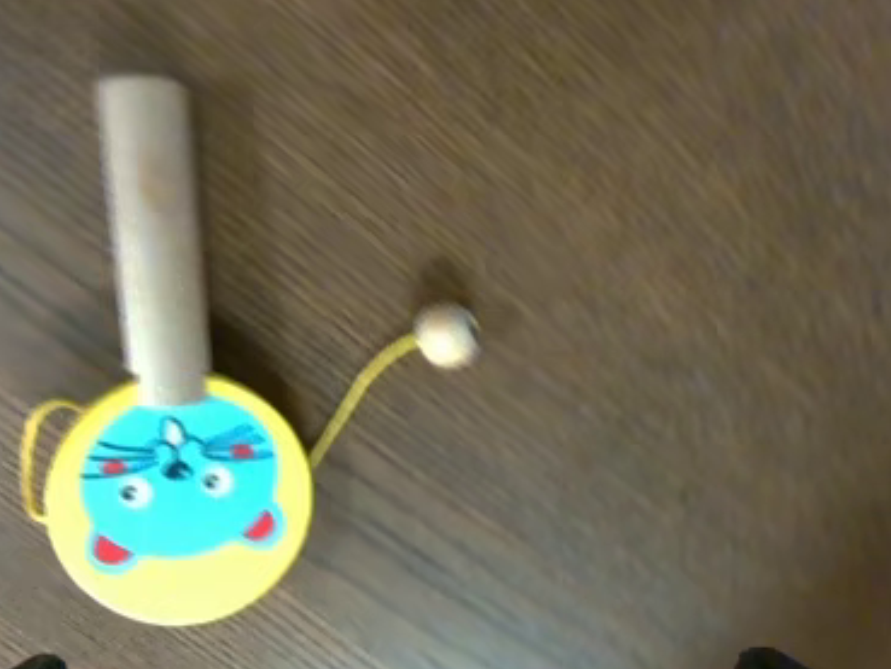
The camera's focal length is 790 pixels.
Input: To grasp the yellow ball, what opening width is needed? In centimetres, please.
Output: 1.2
